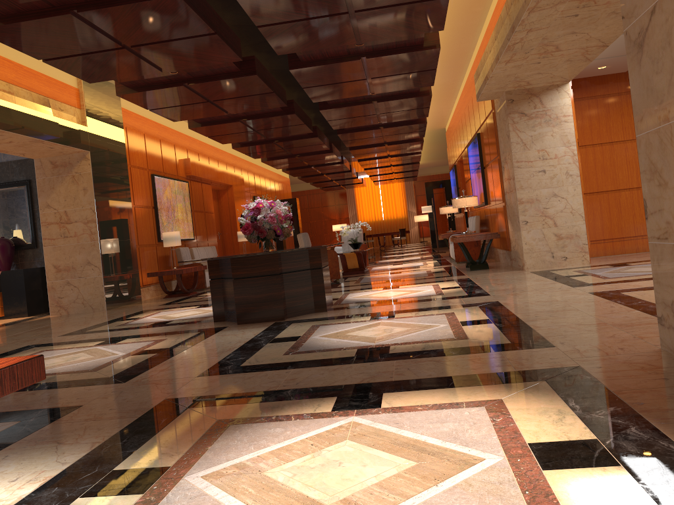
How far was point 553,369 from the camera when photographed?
10.1ft

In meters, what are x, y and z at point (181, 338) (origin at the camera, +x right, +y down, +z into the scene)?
(-1.52, 1.07, 5.69)

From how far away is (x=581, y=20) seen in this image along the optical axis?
5.94 metres

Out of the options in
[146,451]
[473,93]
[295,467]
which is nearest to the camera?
[295,467]

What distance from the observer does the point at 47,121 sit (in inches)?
349

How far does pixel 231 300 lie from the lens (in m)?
6.49

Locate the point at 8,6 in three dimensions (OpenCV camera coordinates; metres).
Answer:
(-3.17, -2.15, 5.63)

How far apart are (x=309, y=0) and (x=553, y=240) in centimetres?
514

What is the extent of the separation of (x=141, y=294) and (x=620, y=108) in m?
9.23

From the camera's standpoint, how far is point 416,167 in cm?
2368

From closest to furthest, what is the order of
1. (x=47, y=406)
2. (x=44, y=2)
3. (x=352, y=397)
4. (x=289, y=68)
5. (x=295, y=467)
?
(x=295, y=467) → (x=352, y=397) → (x=47, y=406) → (x=44, y=2) → (x=289, y=68)

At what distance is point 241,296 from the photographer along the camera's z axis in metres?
6.22

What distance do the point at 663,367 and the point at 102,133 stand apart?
32.3ft

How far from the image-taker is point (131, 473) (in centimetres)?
224

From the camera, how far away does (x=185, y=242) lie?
1390 centimetres

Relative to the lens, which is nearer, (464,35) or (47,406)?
(47,406)

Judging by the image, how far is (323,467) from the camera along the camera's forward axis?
2094 mm

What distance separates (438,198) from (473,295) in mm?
27181

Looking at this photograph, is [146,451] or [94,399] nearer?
[146,451]

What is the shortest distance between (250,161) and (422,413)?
18991 mm

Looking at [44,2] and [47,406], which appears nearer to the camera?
[47,406]

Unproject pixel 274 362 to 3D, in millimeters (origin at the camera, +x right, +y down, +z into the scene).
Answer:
(-430, 924, 4033)

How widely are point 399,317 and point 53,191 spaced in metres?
7.30
